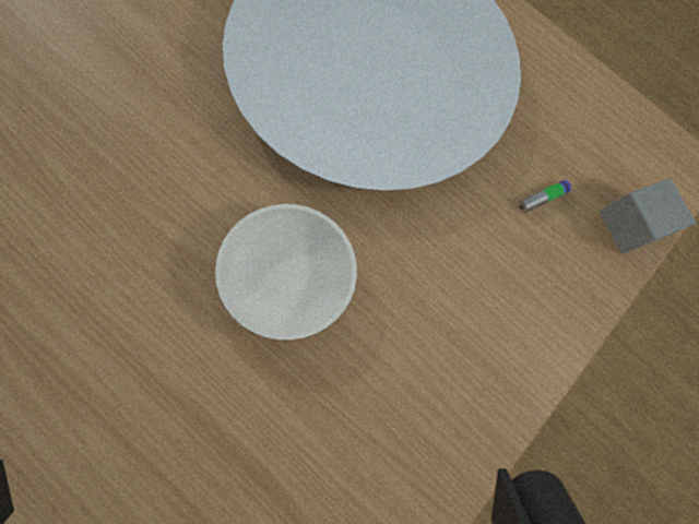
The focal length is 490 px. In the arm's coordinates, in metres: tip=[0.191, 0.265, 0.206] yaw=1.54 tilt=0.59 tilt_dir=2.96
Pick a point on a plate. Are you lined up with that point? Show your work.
Plate: at (374, 84)
Where the gripper would land: (279, 429)
Gap right in the image ~ 0.060 m
Gap up in the image ~ 0.265 m
Image right, in the arm's axes = (cos(yaw), sin(yaw)) = (cos(1.54), sin(1.54)) = (0.031, 1.000)
Image up, in the arm's axes = (-sin(yaw), cos(yaw)) = (-1.000, 0.031)
Move = gap right * image right + gap up * image up = 0.060 * (0.031, 1.000) + 0.265 * (-1.000, 0.031) = (-0.263, 0.068) m
Target = tip + move = (0.191, 0.265) + (-0.263, 0.068) = (-0.072, 0.333) m
Distance to move = sqrt((-0.263)**2 + 0.068**2) = 0.272 m
Lined up (within 0.02 m)? 0.272 >= 0.02, so no
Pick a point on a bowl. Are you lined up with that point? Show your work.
Bowl: at (285, 272)
Where the gripper would land: (279, 429)
Gap right in the image ~ -0.002 m
Gap up in the image ~ 0.105 m
Image right, in the arm's axes = (cos(yaw), sin(yaw)) = (cos(1.54), sin(1.54)) = (0.031, 1.000)
Image up, in the arm's axes = (-sin(yaw), cos(yaw)) = (-1.000, 0.031)
Move = gap right * image right + gap up * image up = -0.002 * (0.031, 1.000) + 0.105 * (-1.000, 0.031) = (-0.105, 0.001) m
Target = tip + move = (0.191, 0.265) + (-0.105, 0.001) = (0.086, 0.266) m
Distance to move = sqrt((-0.105)**2 + 0.001**2) = 0.105 m
Lined up (within 0.02 m)? 0.105 >= 0.02, so no
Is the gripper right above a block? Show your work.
Block: at (647, 215)
Where the gripper would land: (279, 429)
Gap right in the image ~ 0.253 m
Gap up in the image ~ 0.151 m
Image right, in the arm's axes = (cos(yaw), sin(yaw)) = (cos(1.54), sin(1.54)) = (0.031, 1.000)
Image up, in the arm's axes = (-sin(yaw), cos(yaw)) = (-1.000, 0.031)
Move = gap right * image right + gap up * image up = 0.253 * (0.031, 1.000) + 0.151 * (-1.000, 0.031) = (-0.143, 0.258) m
Target = tip + move = (0.191, 0.265) + (-0.143, 0.258) = (0.048, 0.523) m
Distance to move = sqrt((-0.143)**2 + 0.258**2) = 0.295 m
Lined up (within 0.02 m)? 0.295 >= 0.02, so no
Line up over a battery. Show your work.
Battery: at (544, 195)
Where the gripper would land: (279, 429)
Gap right in the image ~ 0.193 m
Gap up in the image ~ 0.174 m
Image right, in the arm's axes = (cos(yaw), sin(yaw)) = (cos(1.54), sin(1.54)) = (0.031, 1.000)
Image up, in the arm's axes = (-sin(yaw), cos(yaw)) = (-1.000, 0.031)
Move = gap right * image right + gap up * image up = 0.193 * (0.031, 1.000) + 0.174 * (-1.000, 0.031) = (-0.168, 0.198) m
Target = tip + move = (0.191, 0.265) + (-0.168, 0.198) = (0.023, 0.463) m
Distance to move = sqrt((-0.168)**2 + 0.198**2) = 0.260 m
Already lined up (within 0.02 m)? 0.260 >= 0.02, so no
